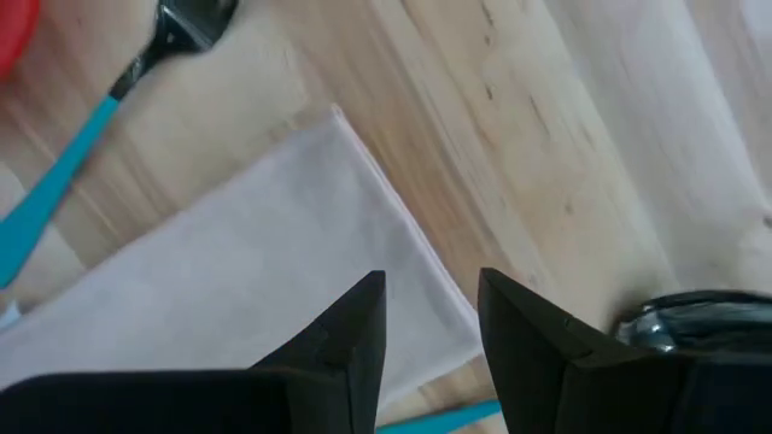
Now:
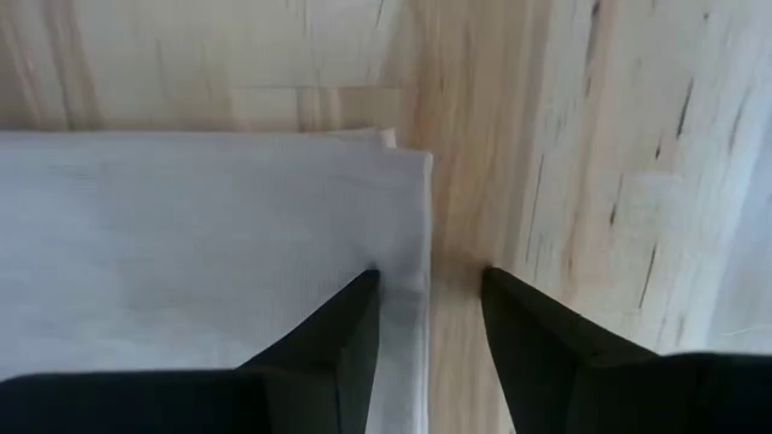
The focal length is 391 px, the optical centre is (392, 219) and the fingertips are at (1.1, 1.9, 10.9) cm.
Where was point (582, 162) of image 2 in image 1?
[450, 75]
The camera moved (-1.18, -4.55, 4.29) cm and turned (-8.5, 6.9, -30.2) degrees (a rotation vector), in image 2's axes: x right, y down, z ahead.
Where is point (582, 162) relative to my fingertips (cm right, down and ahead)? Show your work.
Same point in image 1: (450, 75)
Lens distortion: small
Without the rotation = (450, 75) rotated by (8.5, -6.9, 30.2) degrees = (489, 51)
Shift in y = 51 - 162 = -111 px
Pixels from centre = 51 - 219 = -168 px
Depth = (focal length * move down - pixels from centre * move ahead) / shift = (391 * (-4.55) - (-168) * 4.29) / (-111) = (-1779.05 - (-720.72)) / (-111) = -1058.33 / (-111) = 9.5 cm
Right of the camera = (x - centre x) * depth / focal length = (582 - 392) * 9.5 / 391 = 4.6 cm
Down from the camera = (y - centre y) * depth / focal length = (162 - 219) * 9.5 / 391 = -1.4 cm
Offset = (right, down, depth) - fingertips = (4.6, -1.4, 9.5) - (1.1, 1.9, 10.9) = (3.5, -3.3, -1.4) cm
Between the fingers? no
